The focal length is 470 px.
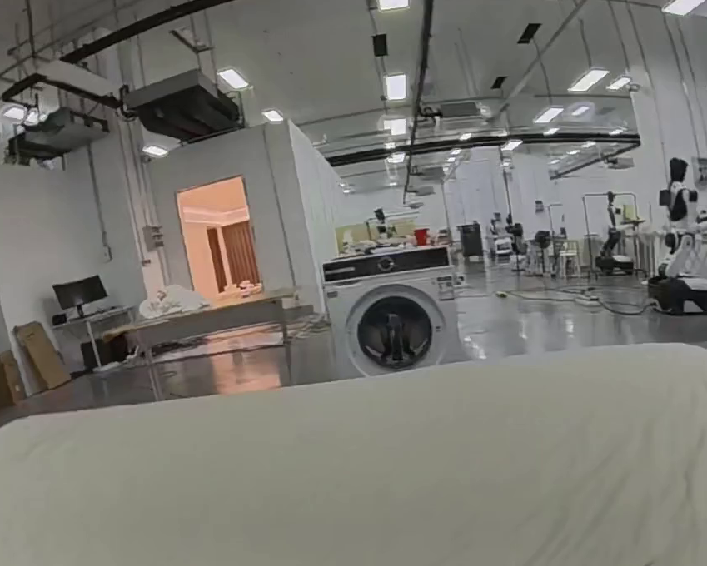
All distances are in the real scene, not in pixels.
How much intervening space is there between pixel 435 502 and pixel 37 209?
679.1 cm

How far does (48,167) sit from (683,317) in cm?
831.6

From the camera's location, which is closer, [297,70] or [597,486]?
[597,486]

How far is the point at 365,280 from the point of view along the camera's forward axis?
2.174 meters

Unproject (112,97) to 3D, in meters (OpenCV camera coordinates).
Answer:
(-3.074, -2.700, 5.691)

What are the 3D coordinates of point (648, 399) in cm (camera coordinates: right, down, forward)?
(52.3, 16.7, 72.2)

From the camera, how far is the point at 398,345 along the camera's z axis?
7.584 ft

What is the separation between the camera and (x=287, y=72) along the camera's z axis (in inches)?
368.11

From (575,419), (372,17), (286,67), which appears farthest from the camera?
(286,67)

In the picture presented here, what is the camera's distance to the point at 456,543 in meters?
0.414

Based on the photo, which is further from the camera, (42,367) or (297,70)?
(297,70)

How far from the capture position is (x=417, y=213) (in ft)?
27.468

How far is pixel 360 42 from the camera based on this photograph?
891.8 centimetres

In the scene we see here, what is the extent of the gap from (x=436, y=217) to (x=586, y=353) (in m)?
7.410

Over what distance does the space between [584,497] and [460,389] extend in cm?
46.1

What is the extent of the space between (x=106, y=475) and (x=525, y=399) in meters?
0.766

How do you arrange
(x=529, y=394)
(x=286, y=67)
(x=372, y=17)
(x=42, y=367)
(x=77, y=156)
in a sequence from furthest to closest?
(x=286, y=67), (x=372, y=17), (x=77, y=156), (x=42, y=367), (x=529, y=394)

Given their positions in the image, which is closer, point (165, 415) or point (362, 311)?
point (165, 415)

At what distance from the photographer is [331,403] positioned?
3.090 ft

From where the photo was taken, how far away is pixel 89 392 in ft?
14.713

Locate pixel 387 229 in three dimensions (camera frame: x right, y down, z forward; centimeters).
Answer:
(55.6, -88.5, 777.2)

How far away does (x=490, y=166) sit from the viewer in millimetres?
8289

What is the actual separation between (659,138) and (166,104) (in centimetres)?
670.4
